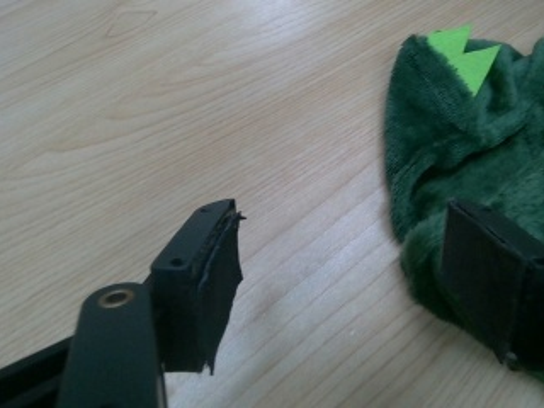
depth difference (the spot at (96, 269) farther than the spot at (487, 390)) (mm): 31
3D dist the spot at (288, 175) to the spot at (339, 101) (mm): 49
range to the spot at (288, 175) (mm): 167
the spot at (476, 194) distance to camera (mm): 149
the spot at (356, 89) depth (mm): 185
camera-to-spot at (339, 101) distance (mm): 182
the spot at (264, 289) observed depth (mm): 148
